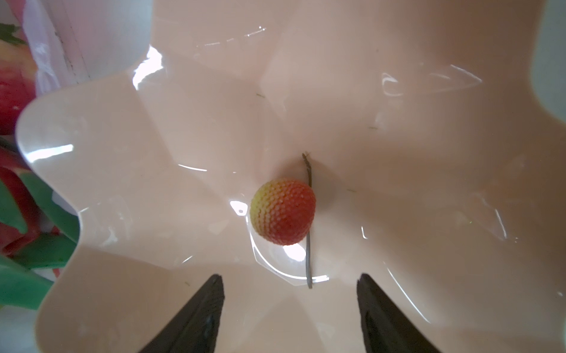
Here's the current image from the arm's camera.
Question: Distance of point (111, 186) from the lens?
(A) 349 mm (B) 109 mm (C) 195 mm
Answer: B

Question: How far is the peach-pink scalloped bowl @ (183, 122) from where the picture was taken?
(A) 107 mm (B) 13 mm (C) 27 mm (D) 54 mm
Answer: A

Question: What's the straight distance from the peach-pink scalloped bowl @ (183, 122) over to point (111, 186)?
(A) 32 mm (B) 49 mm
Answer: B

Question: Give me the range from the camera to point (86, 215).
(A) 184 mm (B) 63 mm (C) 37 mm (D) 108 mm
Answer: D

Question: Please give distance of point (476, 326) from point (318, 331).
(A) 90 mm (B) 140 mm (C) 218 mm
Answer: A

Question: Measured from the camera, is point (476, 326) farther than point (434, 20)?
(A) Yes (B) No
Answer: A

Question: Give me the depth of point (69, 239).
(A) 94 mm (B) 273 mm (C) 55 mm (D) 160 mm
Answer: D

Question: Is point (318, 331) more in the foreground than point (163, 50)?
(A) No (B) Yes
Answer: A

